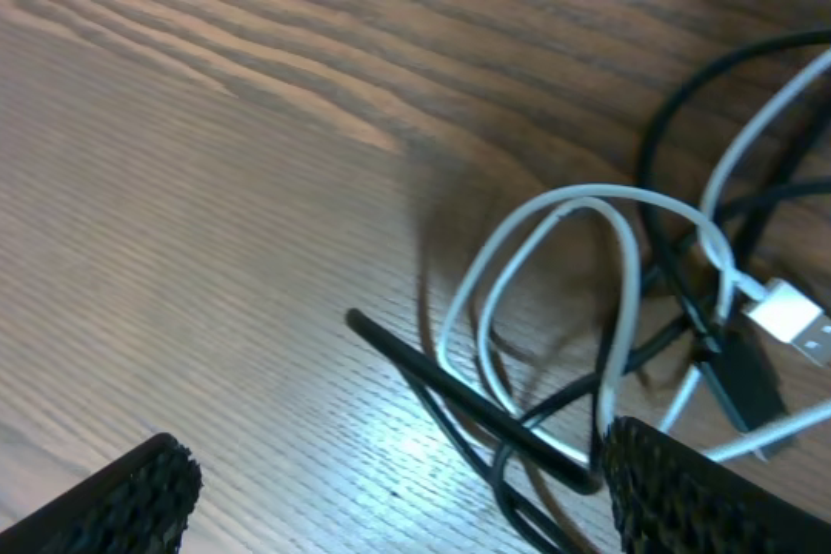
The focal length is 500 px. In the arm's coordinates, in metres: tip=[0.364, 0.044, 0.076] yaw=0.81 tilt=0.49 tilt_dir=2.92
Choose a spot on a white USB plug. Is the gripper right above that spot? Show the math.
White USB plug: at (794, 320)
Spot straight below the gripper: (452, 364)
Offset right in the image ≈ 0.102 m
Offset up in the image ≈ 0.021 m
Image right, in the arm's axes = (cos(yaw), sin(yaw)) = (cos(0.81), sin(0.81)) = (0.689, 0.724)
Image up, in the arm's axes = (-sin(yaw), cos(yaw)) = (-0.724, 0.689)
Move = offset right × image right + offset up × image up = 0.102 × (0.689, 0.724) + 0.021 × (-0.724, 0.689) = (0.055, 0.088) m
Goal = tip + move = (0.364, 0.044) + (0.055, 0.088) = (0.419, 0.132) m
Distance to move = √(0.055² + 0.088²) = 0.104 m
Lined up (within 0.02 m)? 0.104 ≥ 0.02, so no
